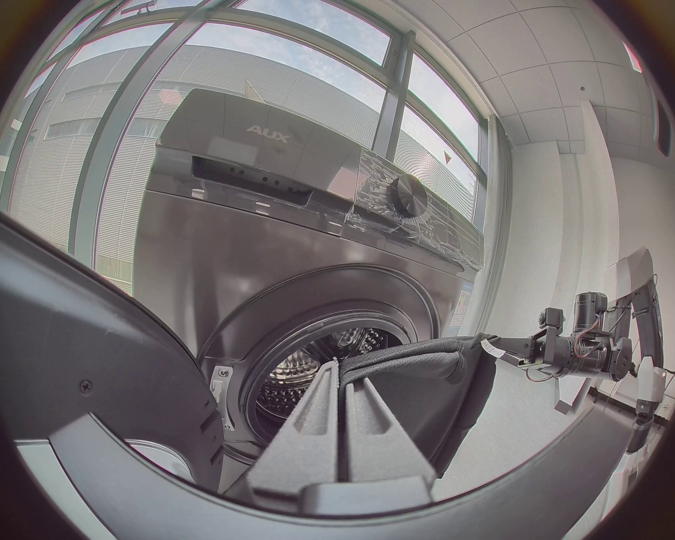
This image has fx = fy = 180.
### Please compare the surface at (275, 407) and the surface at (501, 273) and say which is nearer to the camera. Reply in plain English.
The nearer one is the surface at (275, 407).

### Please compare the surface at (383, 163) and the surface at (465, 211) and say which is nearer to the camera. Reply in plain English.
The nearer one is the surface at (383, 163).

### Please compare the surface at (404, 244) and the surface at (327, 133) and say which is nearer to the camera. Reply in plain English.
The nearer one is the surface at (327, 133).

### So how far away from us is the surface at (315, 299) in this picture? Reply in plain English.
It's 217 millimeters away.

### dist the surface at (501, 273) to the surface at (275, 407)? Reply in plain English.
Somewhere around 2501 millimeters.

